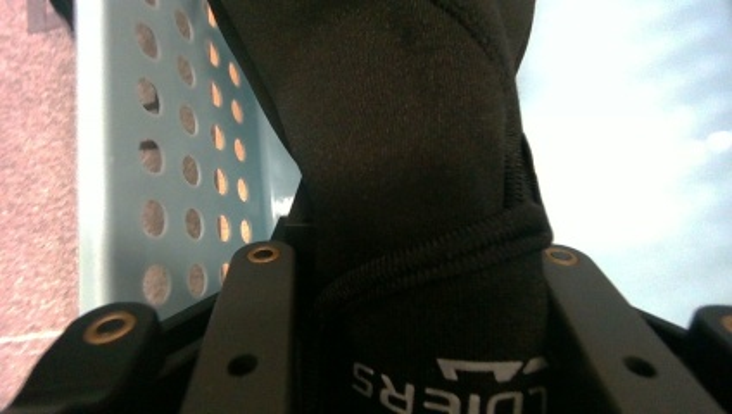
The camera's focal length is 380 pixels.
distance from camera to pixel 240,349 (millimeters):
58
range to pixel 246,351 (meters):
0.057
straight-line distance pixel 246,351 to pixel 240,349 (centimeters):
0.1
